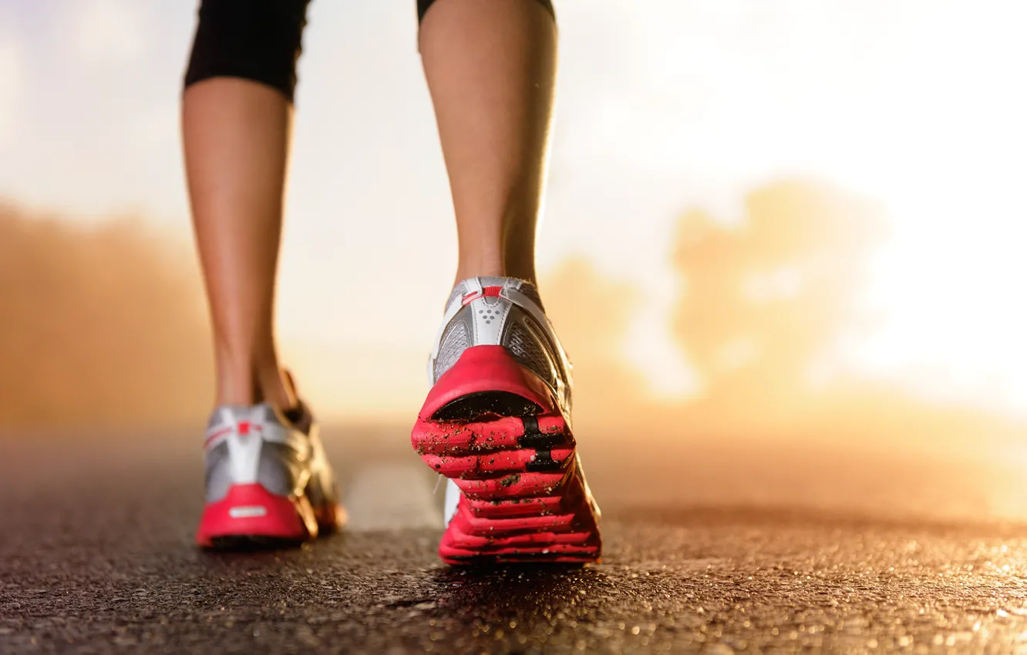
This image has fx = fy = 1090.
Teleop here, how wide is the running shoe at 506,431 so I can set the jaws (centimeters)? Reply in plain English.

Measured across, the running shoe at 506,431 comes to 9.5cm.

